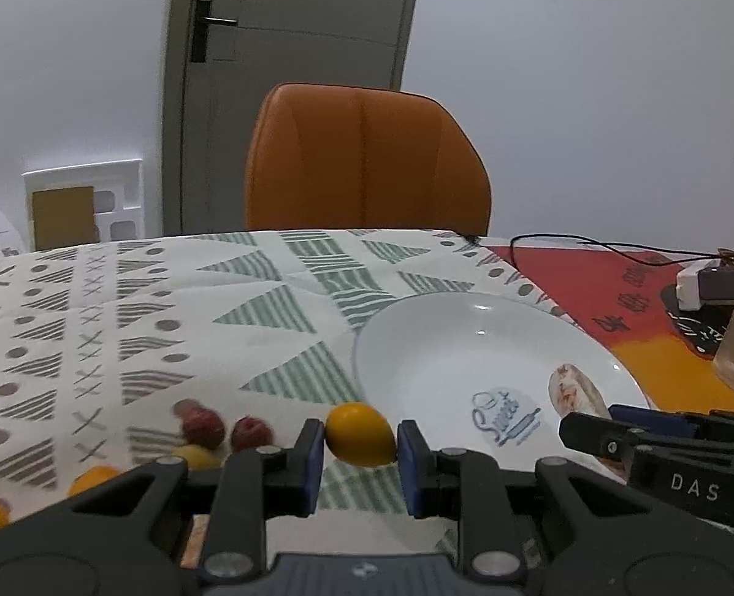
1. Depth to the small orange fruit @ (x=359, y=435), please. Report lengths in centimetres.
That's 14.3 cm.
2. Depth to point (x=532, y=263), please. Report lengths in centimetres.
That's 56.4 cm.
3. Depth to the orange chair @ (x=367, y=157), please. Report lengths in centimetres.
That's 80.2 cm.
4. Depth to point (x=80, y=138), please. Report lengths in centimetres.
That's 129.9 cm.
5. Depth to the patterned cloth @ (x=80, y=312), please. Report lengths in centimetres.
That's 32.2 cm.
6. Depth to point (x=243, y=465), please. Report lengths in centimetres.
That's 9.0 cm.
